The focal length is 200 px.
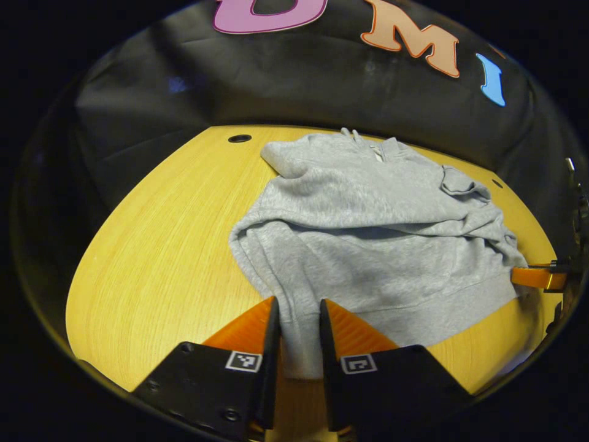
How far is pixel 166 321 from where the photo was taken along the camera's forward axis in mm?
122

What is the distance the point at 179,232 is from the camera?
194 millimetres

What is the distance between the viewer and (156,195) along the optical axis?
0.792 ft

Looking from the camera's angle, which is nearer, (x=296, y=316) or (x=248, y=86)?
(x=296, y=316)

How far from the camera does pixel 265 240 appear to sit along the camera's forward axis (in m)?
0.174

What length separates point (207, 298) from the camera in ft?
0.476

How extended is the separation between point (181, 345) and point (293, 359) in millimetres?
76

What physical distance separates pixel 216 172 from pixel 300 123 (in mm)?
307

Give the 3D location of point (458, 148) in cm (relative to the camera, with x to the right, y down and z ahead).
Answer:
(53.5, -27.5, 43.3)

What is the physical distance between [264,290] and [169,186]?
9.30 inches

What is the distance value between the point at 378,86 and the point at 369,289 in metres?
0.542

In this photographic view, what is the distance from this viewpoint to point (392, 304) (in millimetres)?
139

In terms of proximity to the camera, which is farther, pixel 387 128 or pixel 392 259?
pixel 387 128

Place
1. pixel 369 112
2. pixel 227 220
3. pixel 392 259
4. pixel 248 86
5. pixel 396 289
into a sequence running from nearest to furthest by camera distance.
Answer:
pixel 396 289 < pixel 392 259 < pixel 227 220 < pixel 248 86 < pixel 369 112

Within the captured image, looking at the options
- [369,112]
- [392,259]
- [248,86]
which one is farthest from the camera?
[369,112]

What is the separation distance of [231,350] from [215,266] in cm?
11.0

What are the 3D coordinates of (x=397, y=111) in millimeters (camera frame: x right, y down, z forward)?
(284, -352, 413)

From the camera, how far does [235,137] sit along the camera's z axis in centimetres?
39.6

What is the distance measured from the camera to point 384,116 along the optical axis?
1.425 feet

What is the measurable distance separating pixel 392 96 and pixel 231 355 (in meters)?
0.624

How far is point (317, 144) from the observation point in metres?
0.317

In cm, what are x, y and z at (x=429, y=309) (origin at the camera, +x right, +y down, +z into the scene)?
(12.3, 9.2, 13.1)

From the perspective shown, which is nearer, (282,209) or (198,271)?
(198,271)
